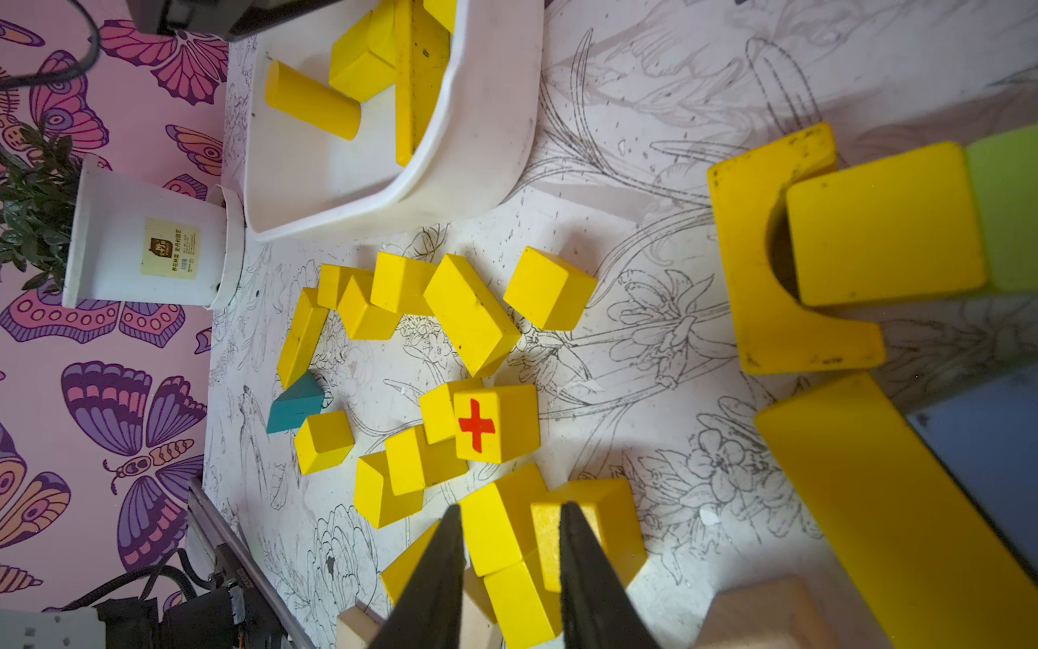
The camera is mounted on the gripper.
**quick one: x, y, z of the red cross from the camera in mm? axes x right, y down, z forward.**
-12, 45, 161

